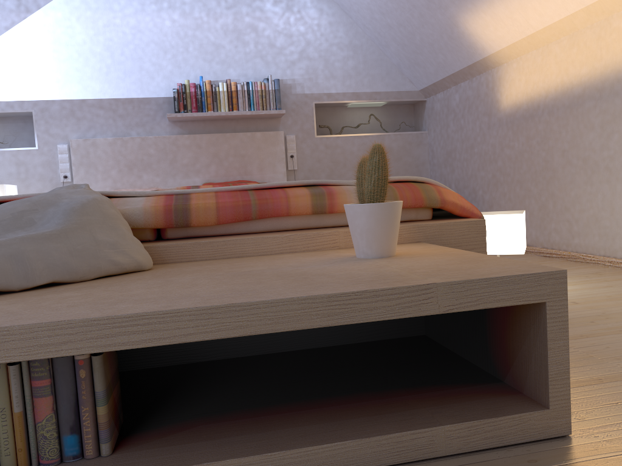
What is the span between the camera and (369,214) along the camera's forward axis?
1254 mm

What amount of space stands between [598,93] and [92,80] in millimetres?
3515

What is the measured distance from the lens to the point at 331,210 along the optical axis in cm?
162

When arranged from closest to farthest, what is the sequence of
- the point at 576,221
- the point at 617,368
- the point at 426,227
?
the point at 617,368, the point at 426,227, the point at 576,221

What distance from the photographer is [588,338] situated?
1.55 meters

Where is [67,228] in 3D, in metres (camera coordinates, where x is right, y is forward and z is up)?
(-0.55, 1.21, 0.01)

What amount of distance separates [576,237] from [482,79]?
4.64ft

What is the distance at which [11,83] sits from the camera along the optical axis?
408cm

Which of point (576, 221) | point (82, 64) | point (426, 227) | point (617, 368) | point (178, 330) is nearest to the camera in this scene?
point (178, 330)

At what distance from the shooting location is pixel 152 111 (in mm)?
4295

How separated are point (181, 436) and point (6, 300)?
413mm

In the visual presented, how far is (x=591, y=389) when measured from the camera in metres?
1.18

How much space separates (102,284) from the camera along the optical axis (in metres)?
1.13

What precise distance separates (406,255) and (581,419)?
50 centimetres

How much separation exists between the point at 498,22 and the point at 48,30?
326 cm

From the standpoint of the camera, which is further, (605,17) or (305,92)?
(305,92)

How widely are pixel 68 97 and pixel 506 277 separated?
4.07m

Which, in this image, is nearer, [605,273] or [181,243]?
[181,243]

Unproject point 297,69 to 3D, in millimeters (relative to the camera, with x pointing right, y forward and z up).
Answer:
(-114, 4506, 1369)

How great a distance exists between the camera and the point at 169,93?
431 cm

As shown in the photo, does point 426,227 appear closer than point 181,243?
No

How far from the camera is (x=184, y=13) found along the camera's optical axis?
430 cm

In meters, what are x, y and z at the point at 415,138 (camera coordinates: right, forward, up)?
(0.92, 4.75, 0.84)
